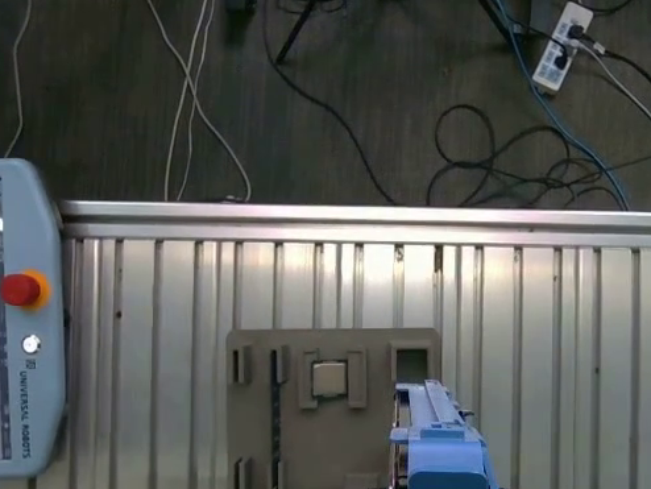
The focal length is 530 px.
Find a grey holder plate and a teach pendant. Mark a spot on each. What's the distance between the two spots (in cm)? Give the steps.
Grey holder plate: at (287, 439), depth ~ 50.9 cm
Teach pendant: at (16, 347), depth ~ 47.8 cm
Offset in the image plane ~ 26.2 cm
Depth offset = 50.9 - 47.8 = 3.1 cm
Total distance = sqrt(offset in the image plane**2 + depth offset**2) = sqrt(26.2**2 + 3.1**2) = 26.4 cm
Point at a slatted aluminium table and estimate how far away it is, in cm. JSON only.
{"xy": [642, 386], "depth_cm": 52.6}
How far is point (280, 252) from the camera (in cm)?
52.7
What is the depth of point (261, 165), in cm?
136.9
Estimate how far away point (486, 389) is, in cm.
52.4
